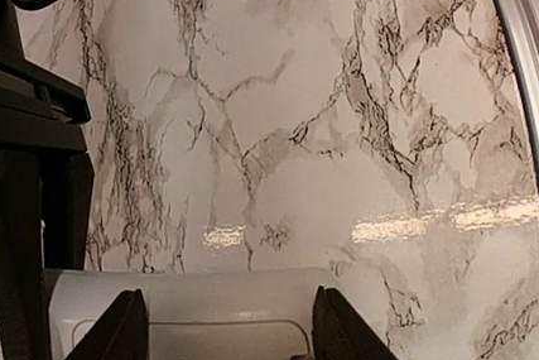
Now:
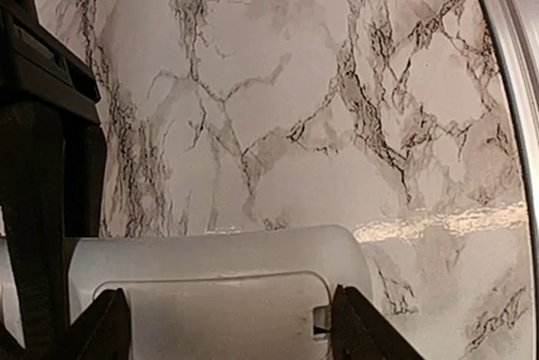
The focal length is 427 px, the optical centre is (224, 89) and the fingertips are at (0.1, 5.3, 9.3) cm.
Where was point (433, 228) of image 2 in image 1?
[442, 236]
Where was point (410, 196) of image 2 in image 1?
[419, 203]
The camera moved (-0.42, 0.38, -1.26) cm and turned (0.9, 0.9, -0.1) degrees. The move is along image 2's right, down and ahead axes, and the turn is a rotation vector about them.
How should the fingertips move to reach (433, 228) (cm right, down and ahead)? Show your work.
Match in image 1: (442, 236)
Lens distortion: too large to triangulate
Estimated depth: about 20.0 cm
Right of the camera: about 11.1 cm
Down from the camera: about 7.3 cm
Offset = (right, down, depth) - fingertips = (11.1, 7.3, 20.0) - (0.1, 5.3, 9.3) = (11.0, 2.0, 10.7) cm
Is that point where the fingertips would close? no
